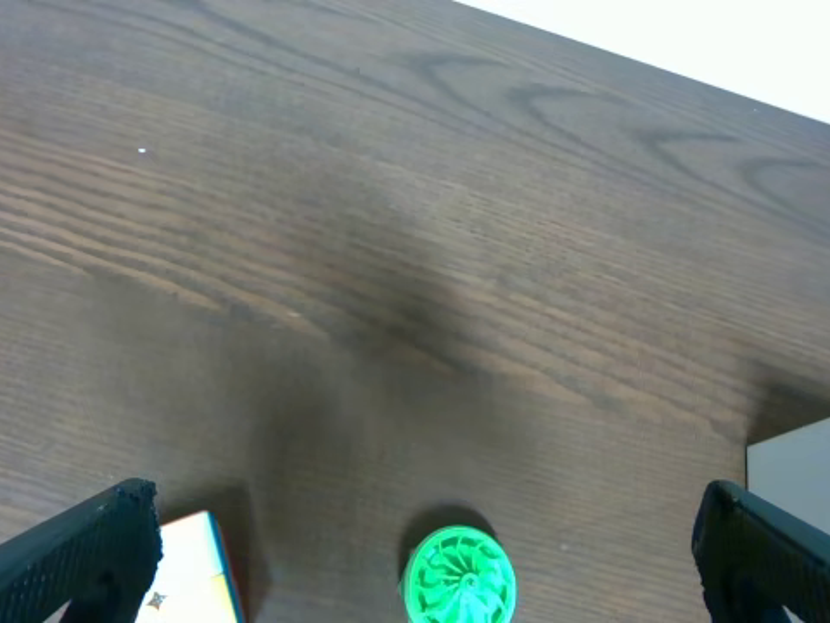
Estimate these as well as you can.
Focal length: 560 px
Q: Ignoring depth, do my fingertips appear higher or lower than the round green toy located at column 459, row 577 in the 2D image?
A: higher
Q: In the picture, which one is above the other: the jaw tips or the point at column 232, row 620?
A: the jaw tips
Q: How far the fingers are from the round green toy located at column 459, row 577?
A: around 7.1 in
